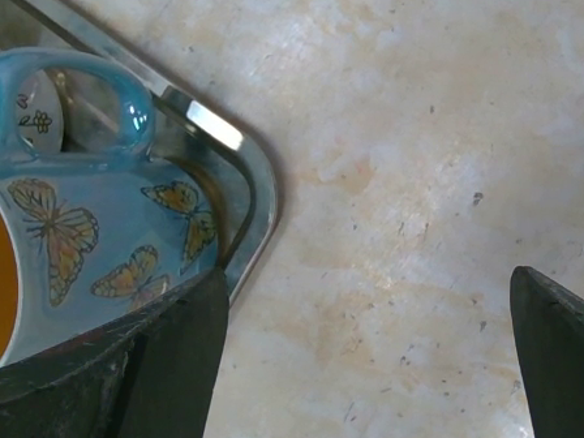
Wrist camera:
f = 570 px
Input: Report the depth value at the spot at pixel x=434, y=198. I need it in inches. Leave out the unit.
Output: 9.7
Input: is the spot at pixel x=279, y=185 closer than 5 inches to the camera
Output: Nope.
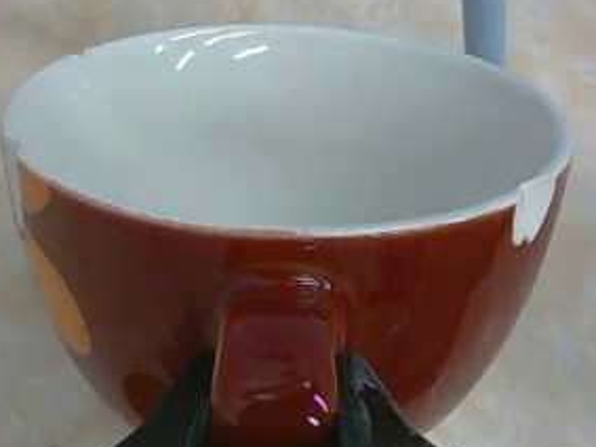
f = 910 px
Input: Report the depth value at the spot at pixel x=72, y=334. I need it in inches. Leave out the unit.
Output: 6.3
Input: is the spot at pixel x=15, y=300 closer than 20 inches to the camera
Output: Yep.
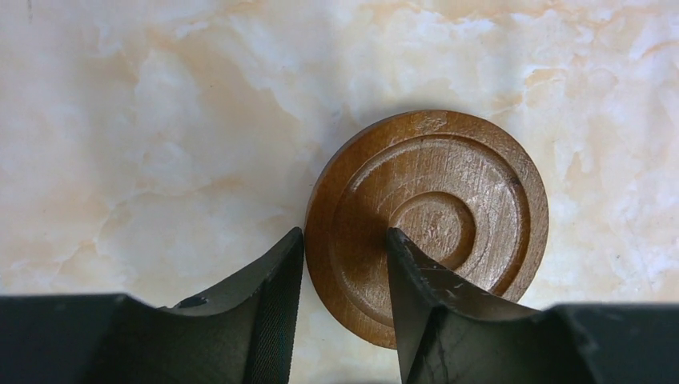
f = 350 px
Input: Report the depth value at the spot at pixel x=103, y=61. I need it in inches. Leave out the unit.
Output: 5.1
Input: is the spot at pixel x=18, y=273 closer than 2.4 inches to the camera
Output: Nope.
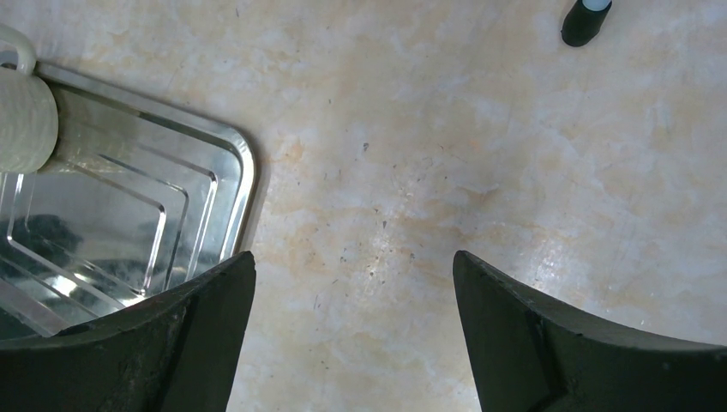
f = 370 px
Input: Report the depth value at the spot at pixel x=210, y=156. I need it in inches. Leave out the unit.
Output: 12.0
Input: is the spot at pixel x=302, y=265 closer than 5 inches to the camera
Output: Nope.
